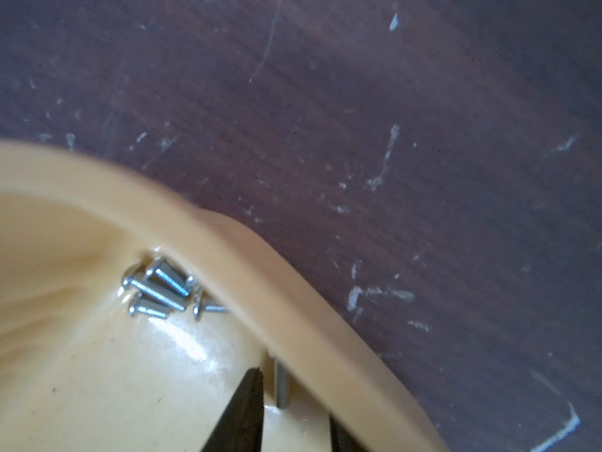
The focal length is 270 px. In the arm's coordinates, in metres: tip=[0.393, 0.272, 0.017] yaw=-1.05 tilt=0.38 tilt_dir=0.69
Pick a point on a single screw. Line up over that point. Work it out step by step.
Single screw: pixel (282, 386)
Spot straight below the gripper: (293, 383)
Gap right in the image ~ -0.003 m
Gap up in the image ~ -0.002 m
Image right, in the arm's axes = (cos(yaw), sin(yaw)) = (cos(-1.05), sin(-1.05)) = (0.498, -0.867)
Image up, in the arm's axes = (-sin(yaw), cos(yaw)) = (0.867, 0.498)
Move = gap right * image right + gap up * image up = -0.003 * (0.498, -0.867) + (-0.002) * (0.867, 0.498) = (-0.003, 0.002) m
New position = tip + move = (0.393, 0.272) + (-0.003, 0.002) = (0.390, 0.274) m
Distance to move = sqrt((-0.003)**2 + 0.002**2) = 0.004 m
Lined up already (within 0.02 m)? 0.004 < 0.02, so yes
